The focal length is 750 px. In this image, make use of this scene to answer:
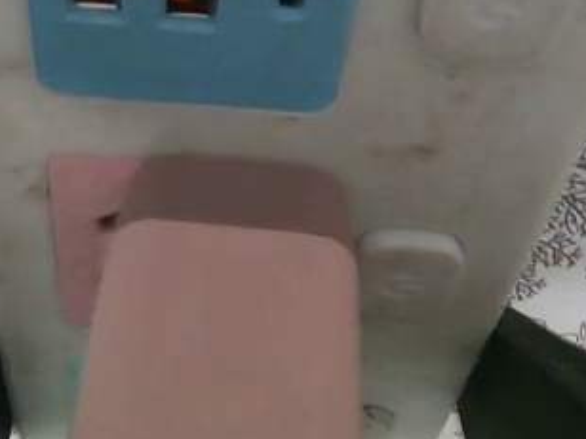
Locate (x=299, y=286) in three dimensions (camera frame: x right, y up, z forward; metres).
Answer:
(0.001, -0.007, 0.081)

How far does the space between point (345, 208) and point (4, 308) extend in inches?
2.06

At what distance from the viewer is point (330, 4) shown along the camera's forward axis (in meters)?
0.074

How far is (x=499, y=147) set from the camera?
0.286 feet

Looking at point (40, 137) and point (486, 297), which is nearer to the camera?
point (40, 137)

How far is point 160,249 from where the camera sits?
3.20 inches

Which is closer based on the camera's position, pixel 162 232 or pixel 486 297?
pixel 162 232

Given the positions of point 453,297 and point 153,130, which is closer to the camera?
point 153,130

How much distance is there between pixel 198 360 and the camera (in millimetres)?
76

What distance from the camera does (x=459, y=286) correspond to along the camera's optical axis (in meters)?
0.104

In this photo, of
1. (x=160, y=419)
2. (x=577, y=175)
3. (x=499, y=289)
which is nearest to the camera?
(x=160, y=419)

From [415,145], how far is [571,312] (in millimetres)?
92

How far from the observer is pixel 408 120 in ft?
0.276

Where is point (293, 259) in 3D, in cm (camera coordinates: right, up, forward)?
(0.0, -0.4, 8.3)

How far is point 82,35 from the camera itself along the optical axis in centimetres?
7.5

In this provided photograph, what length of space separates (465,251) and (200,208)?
37 millimetres

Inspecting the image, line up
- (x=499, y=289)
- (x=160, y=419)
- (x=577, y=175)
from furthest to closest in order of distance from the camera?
1. (x=577, y=175)
2. (x=499, y=289)
3. (x=160, y=419)

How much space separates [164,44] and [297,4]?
14 millimetres

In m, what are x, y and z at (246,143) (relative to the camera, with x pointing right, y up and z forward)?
(-0.005, 0.009, 0.086)

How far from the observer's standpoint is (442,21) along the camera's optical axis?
7.5cm

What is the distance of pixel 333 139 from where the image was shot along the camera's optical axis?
86 millimetres
